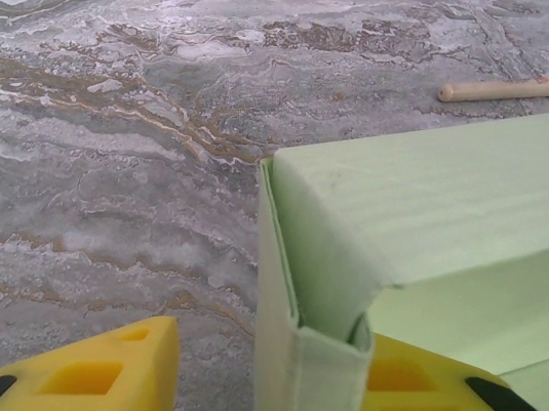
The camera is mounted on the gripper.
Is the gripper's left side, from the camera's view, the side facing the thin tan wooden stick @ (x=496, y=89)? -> no
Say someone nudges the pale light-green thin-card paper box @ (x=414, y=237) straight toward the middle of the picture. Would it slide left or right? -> left
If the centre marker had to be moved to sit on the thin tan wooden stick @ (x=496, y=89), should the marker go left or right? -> right
